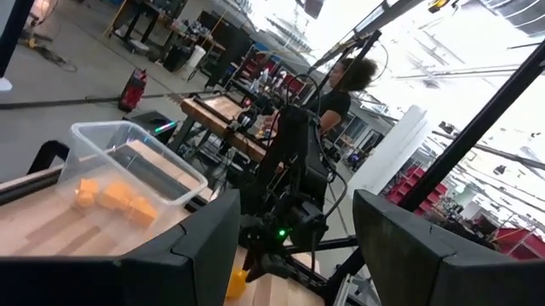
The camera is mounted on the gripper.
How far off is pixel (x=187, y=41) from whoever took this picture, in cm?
About 521.0 cm.
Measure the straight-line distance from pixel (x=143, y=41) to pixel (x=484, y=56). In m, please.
Around 5.513 m, point to point.
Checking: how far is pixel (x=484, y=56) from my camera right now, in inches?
It's roughly 131.3 in from the lens.
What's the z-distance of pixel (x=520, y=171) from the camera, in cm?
It's about 402.5 cm away.
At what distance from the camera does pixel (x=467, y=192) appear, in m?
Its depth is about 4.514 m.
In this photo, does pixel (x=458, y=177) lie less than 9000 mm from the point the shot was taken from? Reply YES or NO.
YES.
